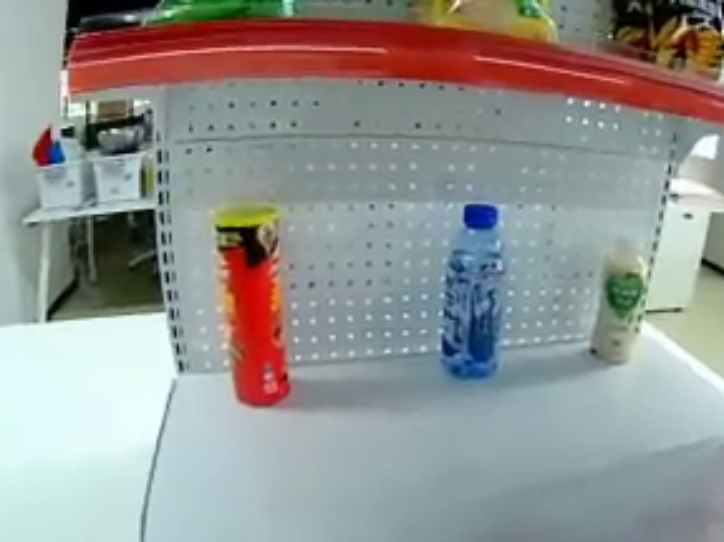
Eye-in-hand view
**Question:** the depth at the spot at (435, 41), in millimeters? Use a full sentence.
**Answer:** Along the camera's viewing axis, the spot at (435, 41) is 314 millimeters out.

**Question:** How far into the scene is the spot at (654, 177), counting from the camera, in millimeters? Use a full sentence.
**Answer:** The spot at (654, 177) sits 680 millimeters from the camera.

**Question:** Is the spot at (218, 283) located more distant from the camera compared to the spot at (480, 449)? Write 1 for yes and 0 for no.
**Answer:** 1

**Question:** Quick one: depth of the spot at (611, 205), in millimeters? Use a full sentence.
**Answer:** Measured from the camera, the spot at (611, 205) is 689 millimeters away.

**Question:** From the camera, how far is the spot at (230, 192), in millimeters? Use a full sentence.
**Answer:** Along the camera's viewing axis, the spot at (230, 192) is 623 millimeters out.

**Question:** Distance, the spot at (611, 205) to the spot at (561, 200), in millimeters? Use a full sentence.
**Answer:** The estimated distance from the spot at (561, 200) to the spot at (611, 205) is 83 millimeters.

